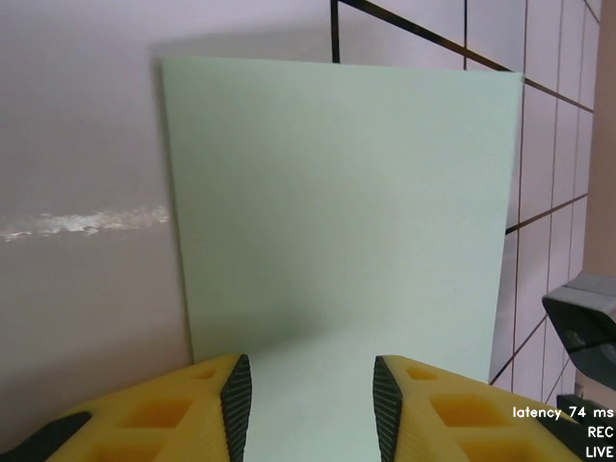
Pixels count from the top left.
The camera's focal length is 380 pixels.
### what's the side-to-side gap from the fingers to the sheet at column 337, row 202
0.007 m to the right

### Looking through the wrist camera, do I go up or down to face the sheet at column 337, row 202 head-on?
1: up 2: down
1

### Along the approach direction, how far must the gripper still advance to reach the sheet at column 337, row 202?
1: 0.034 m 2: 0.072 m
1

